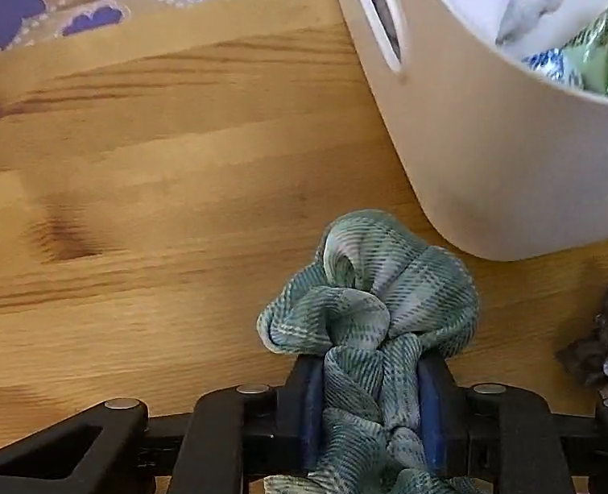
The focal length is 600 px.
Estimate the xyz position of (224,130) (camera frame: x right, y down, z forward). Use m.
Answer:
(-0.034, -0.049, 0.252)

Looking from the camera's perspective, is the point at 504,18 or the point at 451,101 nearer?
the point at 451,101

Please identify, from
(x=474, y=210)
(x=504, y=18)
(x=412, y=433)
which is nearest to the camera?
(x=412, y=433)

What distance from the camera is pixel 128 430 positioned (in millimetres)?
91

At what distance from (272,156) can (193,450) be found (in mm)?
174

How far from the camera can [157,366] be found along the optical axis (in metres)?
0.216

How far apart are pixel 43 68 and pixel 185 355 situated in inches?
6.51

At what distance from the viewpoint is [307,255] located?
22.8 cm

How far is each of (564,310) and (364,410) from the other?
116mm

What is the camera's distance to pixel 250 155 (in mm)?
246

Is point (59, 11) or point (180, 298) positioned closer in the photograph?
point (180, 298)

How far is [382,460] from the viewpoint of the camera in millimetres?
124

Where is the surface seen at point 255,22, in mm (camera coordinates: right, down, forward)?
(-25, -107, 275)

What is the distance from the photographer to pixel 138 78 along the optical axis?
26.6 centimetres

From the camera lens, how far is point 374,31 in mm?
193

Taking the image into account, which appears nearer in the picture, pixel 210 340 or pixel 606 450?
pixel 606 450

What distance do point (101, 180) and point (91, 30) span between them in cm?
9.2

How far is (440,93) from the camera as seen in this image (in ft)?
0.481

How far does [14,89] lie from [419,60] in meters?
0.217

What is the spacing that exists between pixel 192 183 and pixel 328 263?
111 millimetres

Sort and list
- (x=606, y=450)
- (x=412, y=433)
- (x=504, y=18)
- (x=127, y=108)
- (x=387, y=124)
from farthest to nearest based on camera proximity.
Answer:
1. (x=127, y=108)
2. (x=387, y=124)
3. (x=504, y=18)
4. (x=412, y=433)
5. (x=606, y=450)

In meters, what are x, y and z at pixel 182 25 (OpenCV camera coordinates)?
(-0.061, -0.107, 0.277)

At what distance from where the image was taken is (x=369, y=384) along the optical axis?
135 millimetres
